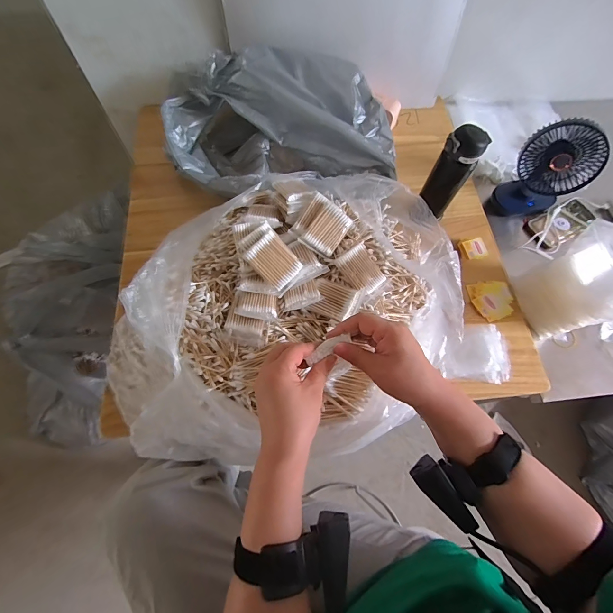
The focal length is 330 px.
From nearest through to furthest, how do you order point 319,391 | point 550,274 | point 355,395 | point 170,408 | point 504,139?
point 319,391 < point 170,408 < point 355,395 < point 550,274 < point 504,139

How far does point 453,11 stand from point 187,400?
0.907 m

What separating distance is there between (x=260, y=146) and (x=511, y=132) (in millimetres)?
705

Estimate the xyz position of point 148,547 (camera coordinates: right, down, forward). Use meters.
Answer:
(-0.185, 0.281, 0.393)

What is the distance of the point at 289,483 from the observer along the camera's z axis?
31.1 centimetres

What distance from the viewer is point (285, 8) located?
663 mm

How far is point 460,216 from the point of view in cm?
74.2

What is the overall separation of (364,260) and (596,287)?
361 millimetres

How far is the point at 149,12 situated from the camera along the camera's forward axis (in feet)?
2.171

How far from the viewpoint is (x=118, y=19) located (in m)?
0.663

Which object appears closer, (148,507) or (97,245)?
(148,507)

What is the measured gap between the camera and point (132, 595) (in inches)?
15.29

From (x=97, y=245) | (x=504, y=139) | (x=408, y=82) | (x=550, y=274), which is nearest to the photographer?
(x=550, y=274)

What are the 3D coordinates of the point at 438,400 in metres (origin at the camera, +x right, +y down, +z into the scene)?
(0.133, 0.094, 0.339)

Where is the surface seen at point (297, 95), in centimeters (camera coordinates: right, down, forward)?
(-1.9, -40.9, 62.9)

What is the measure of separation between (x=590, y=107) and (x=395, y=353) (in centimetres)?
131.3

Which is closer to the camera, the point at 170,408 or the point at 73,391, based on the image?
the point at 170,408

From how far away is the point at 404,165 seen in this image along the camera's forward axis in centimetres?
81.5

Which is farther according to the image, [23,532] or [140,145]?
[23,532]

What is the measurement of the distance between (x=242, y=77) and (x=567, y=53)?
1524 millimetres

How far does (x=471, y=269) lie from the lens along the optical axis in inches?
26.93

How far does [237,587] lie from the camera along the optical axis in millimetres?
288

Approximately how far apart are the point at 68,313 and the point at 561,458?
1450 mm
